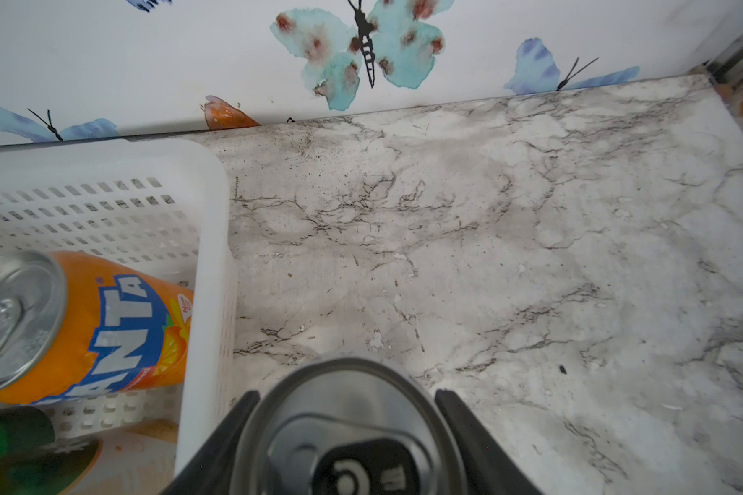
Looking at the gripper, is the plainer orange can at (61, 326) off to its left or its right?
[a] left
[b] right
a
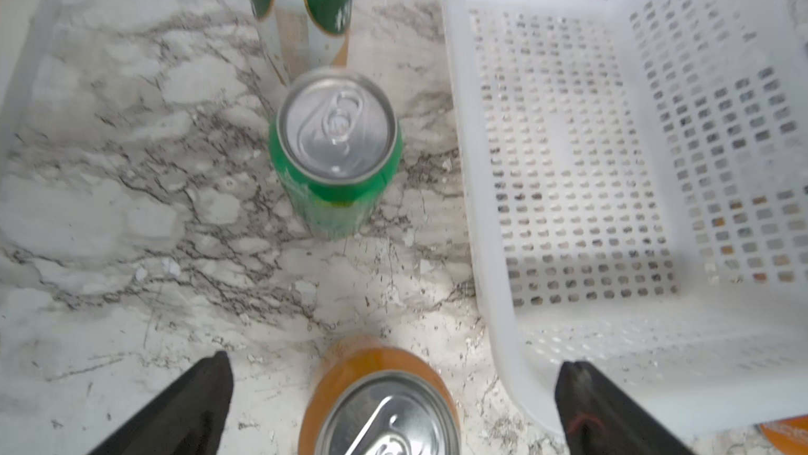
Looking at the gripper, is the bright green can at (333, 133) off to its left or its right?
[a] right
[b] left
b
